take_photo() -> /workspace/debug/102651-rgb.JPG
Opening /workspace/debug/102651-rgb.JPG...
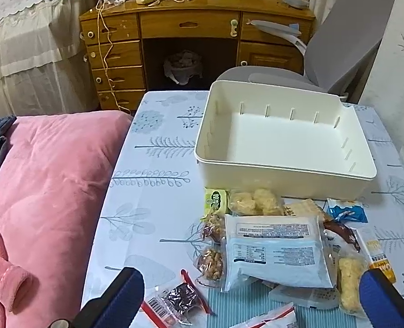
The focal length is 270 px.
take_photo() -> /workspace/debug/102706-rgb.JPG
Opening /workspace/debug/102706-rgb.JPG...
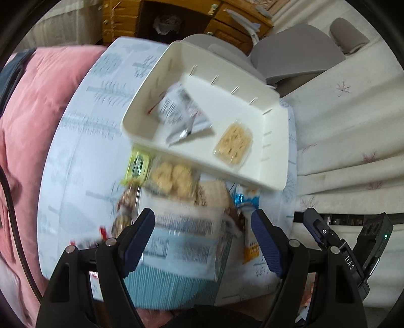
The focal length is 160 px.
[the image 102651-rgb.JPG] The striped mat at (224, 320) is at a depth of 34.8 cm.
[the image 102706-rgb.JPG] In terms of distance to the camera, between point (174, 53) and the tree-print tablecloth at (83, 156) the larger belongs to point (174, 53).
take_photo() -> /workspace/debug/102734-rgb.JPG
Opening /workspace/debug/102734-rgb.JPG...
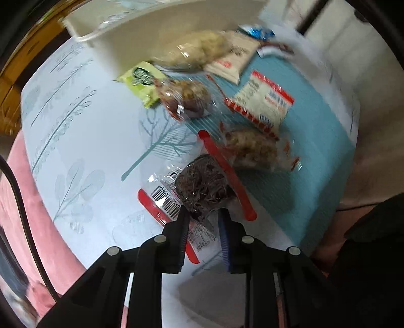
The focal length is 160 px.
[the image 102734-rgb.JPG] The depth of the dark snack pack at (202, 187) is 12.4 cm.
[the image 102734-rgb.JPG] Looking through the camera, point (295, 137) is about 17.3 cm away.
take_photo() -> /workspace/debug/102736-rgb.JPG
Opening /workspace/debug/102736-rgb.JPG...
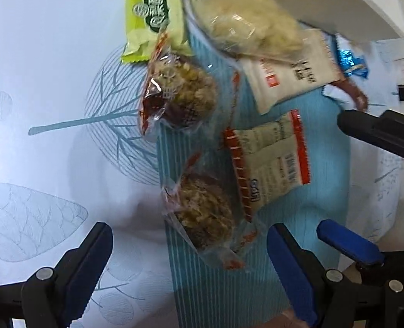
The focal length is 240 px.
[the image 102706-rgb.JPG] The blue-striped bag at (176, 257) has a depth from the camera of 20.8 cm.
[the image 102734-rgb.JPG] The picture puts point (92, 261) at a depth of 12.5 cm.
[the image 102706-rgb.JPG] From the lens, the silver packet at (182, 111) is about 26.7 cm away.
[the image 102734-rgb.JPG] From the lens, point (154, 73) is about 15.1 cm away.
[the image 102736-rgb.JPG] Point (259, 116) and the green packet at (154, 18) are 11.3 cm apart.
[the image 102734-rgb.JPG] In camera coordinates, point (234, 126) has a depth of 16.4 cm.
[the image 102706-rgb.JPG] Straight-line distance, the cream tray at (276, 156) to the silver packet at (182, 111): 23.1 cm.
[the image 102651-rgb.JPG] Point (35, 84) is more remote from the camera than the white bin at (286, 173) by 97.5 cm.
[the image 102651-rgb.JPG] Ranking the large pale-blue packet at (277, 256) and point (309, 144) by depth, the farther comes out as point (309, 144).
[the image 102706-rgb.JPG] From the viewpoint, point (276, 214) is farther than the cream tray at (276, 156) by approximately 5.5 cm.
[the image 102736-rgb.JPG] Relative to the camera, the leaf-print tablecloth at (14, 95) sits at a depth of 11.3 cm.
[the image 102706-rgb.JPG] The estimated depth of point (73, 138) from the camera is 22.9 cm.
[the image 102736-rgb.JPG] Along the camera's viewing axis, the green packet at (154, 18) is 13.1 cm out.
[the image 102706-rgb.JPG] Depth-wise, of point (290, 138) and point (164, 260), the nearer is point (164, 260).
